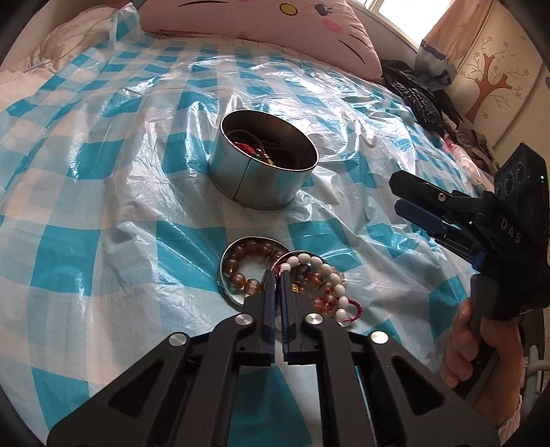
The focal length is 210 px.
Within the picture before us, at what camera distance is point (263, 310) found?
0.282ft

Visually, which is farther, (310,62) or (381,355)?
(310,62)

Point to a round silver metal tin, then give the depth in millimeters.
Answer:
[254,182], 169 millimeters

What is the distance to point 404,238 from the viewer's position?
0.230 m

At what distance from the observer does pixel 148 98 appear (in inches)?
8.53

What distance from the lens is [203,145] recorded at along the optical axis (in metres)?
0.205

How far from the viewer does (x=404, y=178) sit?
4.82 inches

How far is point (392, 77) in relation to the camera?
0.750 metres

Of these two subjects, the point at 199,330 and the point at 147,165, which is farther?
the point at 147,165

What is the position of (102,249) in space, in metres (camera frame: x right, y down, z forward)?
(-0.122, 0.018, 0.115)

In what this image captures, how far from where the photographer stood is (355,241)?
193 mm

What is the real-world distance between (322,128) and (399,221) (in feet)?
0.596

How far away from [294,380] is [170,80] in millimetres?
428

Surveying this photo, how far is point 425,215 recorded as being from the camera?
0.169 metres

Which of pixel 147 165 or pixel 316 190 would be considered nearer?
pixel 147 165

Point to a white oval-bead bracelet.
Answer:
(323,272)

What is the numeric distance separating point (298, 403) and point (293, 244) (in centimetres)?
12.7

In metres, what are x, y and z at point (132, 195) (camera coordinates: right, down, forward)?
(-0.109, -0.022, 0.137)

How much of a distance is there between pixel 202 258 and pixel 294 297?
0.075 meters
